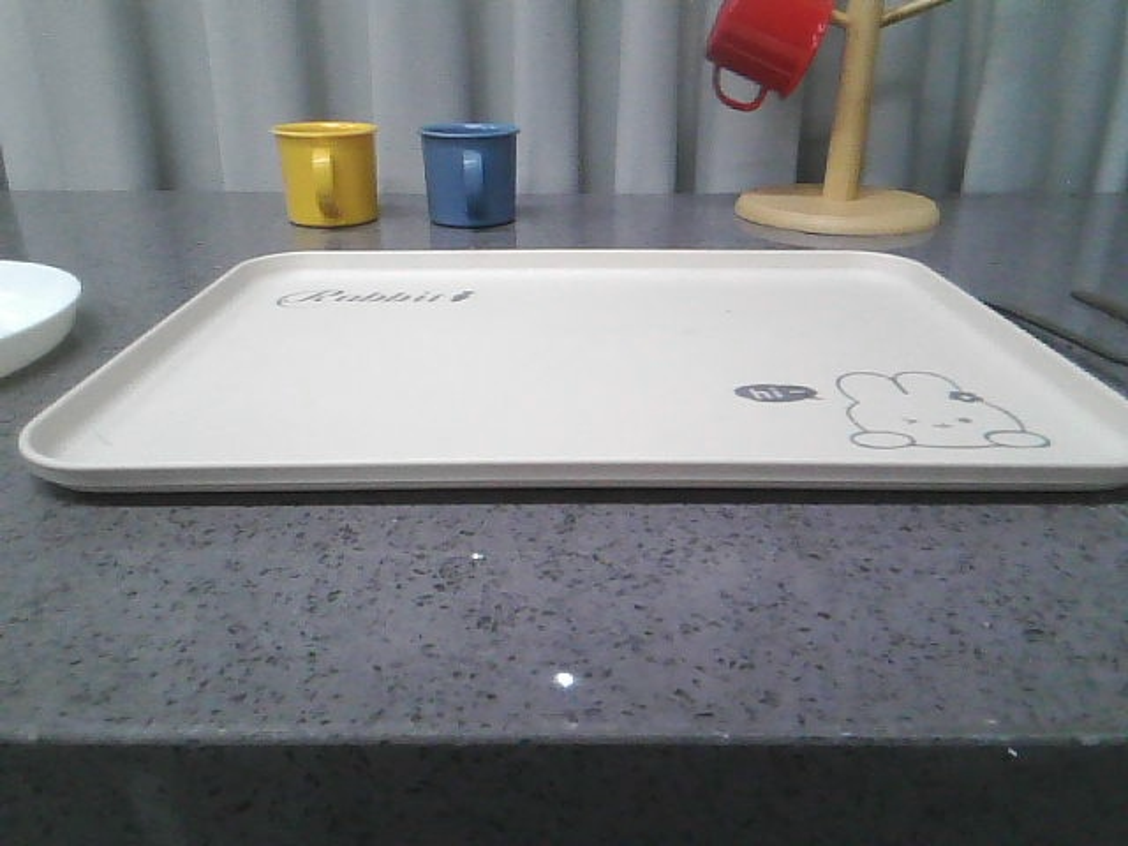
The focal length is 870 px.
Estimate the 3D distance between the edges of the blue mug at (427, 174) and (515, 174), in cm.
6.4
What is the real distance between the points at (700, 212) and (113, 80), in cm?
52.6
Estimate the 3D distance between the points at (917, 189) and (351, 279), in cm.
57.4
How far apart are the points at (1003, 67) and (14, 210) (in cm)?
91.0
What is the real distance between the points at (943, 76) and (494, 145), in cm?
44.3
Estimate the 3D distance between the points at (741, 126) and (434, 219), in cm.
29.8
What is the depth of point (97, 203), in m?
0.78
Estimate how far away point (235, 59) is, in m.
0.73
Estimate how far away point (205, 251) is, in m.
0.87
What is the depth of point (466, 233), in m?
0.64
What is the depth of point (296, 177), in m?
0.62
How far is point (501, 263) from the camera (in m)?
0.51
